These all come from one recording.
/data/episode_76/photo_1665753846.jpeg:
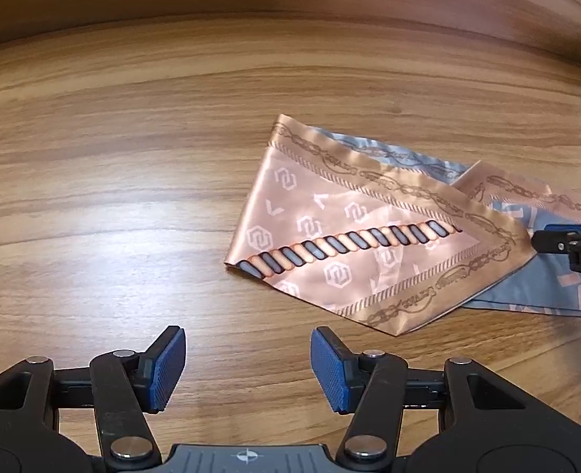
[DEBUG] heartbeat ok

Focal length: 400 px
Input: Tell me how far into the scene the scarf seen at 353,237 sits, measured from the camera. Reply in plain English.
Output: The camera is 277 millimeters from the scarf seen at 353,237.
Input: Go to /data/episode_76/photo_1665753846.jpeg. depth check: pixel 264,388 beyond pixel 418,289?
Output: no
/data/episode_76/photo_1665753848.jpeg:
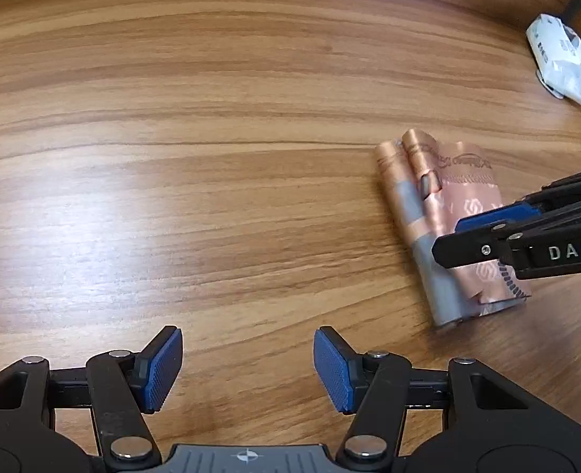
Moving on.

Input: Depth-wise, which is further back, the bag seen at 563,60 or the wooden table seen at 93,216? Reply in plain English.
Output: The bag, by depth.
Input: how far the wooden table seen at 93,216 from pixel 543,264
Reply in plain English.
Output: Approximately 243 millimeters.
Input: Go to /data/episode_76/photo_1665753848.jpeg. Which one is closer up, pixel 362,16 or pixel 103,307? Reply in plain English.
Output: Pixel 103,307 is closest.
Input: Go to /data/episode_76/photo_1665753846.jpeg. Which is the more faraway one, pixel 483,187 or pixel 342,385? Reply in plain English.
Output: Pixel 483,187 is farther.
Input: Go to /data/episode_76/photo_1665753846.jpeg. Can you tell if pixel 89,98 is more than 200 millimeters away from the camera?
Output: yes
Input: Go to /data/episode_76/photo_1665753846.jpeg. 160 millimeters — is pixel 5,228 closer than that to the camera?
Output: no
